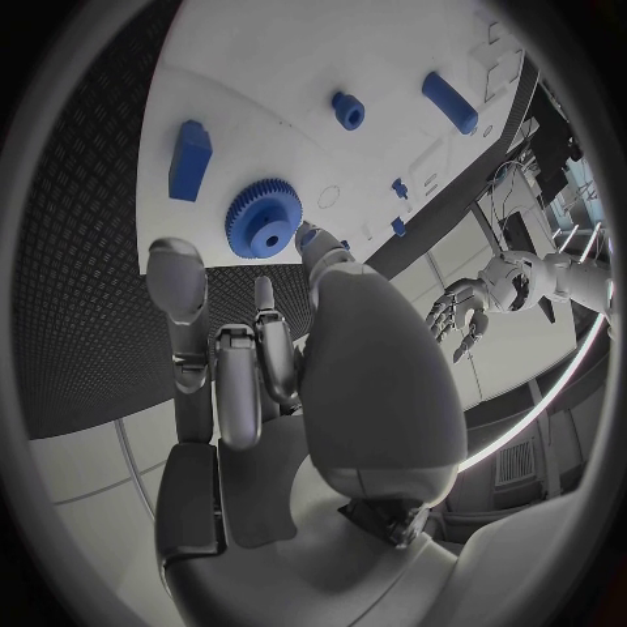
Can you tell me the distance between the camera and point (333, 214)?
183 millimetres

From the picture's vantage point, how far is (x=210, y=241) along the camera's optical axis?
0.121 meters

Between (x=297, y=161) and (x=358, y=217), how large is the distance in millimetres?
132

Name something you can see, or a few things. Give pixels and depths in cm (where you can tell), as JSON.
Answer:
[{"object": "gear", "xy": [264, 216], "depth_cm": 11.1}, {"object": "board", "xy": [261, 72]}, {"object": "blue block", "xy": [191, 161], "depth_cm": 4.9}, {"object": "blue bar", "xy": [448, 103]}]

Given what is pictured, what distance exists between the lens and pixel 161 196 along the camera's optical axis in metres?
0.069

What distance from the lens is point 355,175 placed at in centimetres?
14.4

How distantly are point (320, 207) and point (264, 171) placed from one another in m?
0.074

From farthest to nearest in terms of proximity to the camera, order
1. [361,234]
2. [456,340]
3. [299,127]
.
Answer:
[456,340] > [361,234] > [299,127]

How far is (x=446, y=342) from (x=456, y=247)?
615 mm

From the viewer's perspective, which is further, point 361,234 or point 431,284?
point 431,284

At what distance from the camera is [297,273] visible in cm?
26.9

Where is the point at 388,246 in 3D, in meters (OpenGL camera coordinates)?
(0.206, 0.139, -0.417)

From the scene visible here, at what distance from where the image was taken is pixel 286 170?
10.7 cm

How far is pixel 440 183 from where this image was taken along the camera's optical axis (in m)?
0.223

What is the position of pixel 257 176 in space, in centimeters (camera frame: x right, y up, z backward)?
(-3.3, 7.2, -10.0)

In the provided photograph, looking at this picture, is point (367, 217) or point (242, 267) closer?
point (242, 267)

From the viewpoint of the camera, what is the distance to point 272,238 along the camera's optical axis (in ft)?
0.436
